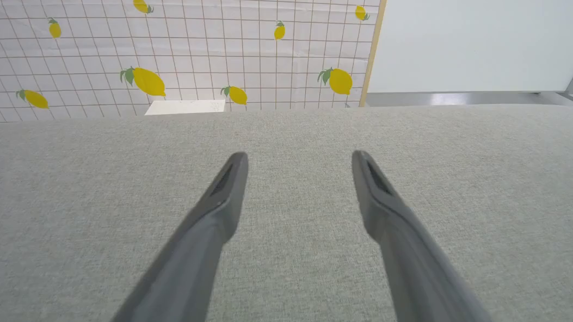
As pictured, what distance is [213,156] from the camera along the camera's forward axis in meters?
0.274

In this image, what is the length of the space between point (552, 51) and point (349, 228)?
1.561 m

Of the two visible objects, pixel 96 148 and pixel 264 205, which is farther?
pixel 96 148

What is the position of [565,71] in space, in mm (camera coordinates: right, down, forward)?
(1347, -428, 1185)

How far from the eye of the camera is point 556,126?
36.5 cm

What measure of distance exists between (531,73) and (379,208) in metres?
1.597

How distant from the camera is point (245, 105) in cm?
88.7

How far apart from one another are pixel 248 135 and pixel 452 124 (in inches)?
10.50

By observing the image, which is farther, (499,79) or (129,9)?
(499,79)

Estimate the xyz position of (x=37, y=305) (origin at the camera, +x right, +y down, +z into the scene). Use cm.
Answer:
(-14.9, 8.7, 16.0)

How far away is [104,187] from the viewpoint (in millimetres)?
237

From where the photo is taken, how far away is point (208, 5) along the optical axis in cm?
68.6

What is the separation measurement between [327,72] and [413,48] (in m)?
0.436

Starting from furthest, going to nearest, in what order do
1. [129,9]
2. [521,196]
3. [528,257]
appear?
[129,9] → [521,196] → [528,257]

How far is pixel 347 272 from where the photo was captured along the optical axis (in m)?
0.180

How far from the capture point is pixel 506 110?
0.419 metres

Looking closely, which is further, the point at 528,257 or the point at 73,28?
the point at 73,28

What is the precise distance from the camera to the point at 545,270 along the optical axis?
7.20 inches

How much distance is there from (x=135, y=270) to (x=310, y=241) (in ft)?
0.389

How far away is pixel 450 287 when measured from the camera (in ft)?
0.225

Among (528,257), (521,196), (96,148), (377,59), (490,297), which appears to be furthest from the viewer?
(377,59)

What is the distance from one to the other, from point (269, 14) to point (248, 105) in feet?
0.947

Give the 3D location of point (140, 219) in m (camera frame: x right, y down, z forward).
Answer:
(-0.113, 0.045, 0.210)
